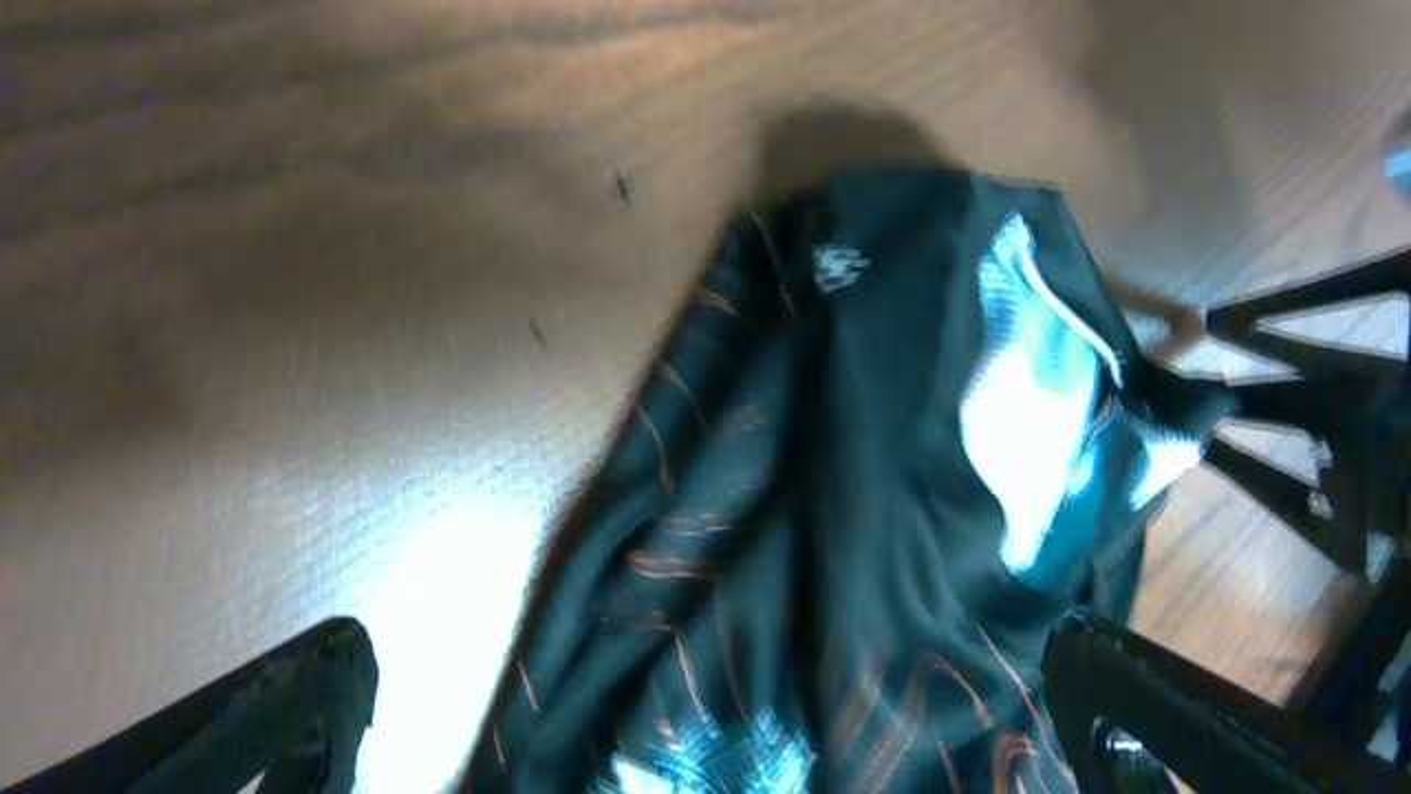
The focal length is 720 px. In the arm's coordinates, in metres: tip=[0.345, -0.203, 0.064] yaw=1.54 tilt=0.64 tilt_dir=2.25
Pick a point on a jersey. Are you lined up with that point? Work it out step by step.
Jersey: pixel (860, 486)
Going straight down, the gripper lands at: (542, 532)
Error right in the image ≈ 0.054 m
Error up in the image ≈ 0.013 m
Image right, in the arm's axes = (cos(yaw), sin(yaw)) = (cos(1.54), sin(1.54)) = (0.031, 1.000)
Image up, in the arm's axes = (-sin(yaw), cos(yaw)) = (-1.000, 0.031)
Move = error right × image right + error up × image up = 0.054 × (0.031, 1.000) + 0.013 × (-1.000, 0.031) = (-0.011, 0.054) m
Goal = tip + move = (0.345, -0.203) + (-0.011, 0.054) = (0.334, -0.149) m
Distance to move = √((-0.011)² + 0.054²) = 0.055 m
Lined up (within 0.02 m)? 0.055 ≥ 0.02, so no
